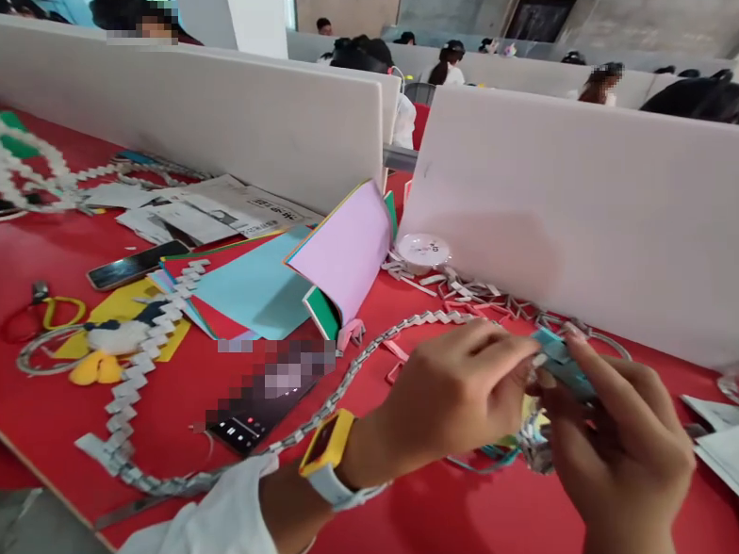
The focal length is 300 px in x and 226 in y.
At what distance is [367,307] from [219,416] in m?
0.273

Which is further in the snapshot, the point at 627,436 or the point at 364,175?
the point at 364,175

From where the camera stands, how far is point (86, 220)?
65.1 centimetres

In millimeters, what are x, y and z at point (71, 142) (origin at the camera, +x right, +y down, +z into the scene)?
(-976, -587, 931)

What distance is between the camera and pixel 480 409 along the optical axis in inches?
6.50

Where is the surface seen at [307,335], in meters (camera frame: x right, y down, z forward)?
(-0.094, 0.116, 0.462)

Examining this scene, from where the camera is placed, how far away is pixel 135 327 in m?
0.417

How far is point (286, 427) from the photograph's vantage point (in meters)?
0.369

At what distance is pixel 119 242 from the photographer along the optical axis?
0.603 metres

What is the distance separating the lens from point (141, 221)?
63.8cm

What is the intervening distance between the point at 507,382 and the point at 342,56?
112.9 centimetres

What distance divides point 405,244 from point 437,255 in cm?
6.0

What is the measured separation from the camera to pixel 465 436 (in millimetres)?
170

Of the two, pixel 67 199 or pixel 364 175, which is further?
pixel 67 199

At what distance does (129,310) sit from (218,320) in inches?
6.29

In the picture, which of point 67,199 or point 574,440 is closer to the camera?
point 574,440

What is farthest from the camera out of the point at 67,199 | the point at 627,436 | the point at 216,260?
the point at 67,199

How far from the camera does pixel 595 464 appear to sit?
17.0cm

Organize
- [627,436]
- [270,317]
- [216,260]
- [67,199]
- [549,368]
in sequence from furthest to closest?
[67,199]
[216,260]
[270,317]
[549,368]
[627,436]

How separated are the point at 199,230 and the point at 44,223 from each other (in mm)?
372

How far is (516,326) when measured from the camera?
20.66 inches

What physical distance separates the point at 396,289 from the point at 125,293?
1.525ft

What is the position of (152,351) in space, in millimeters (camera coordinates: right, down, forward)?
(-292, 131, 411)
